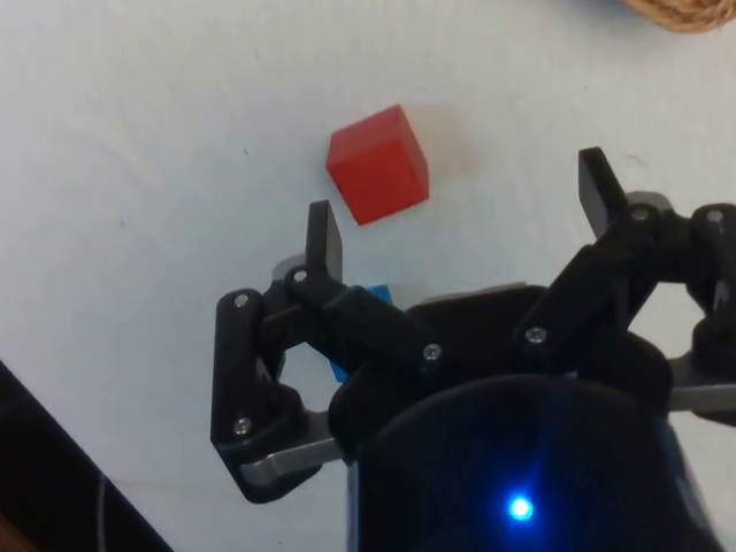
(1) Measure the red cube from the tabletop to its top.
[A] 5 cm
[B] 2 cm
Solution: A
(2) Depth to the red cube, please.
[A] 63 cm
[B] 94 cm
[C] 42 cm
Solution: C
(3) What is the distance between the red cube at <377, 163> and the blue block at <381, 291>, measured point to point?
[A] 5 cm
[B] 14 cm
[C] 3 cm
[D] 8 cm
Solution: B
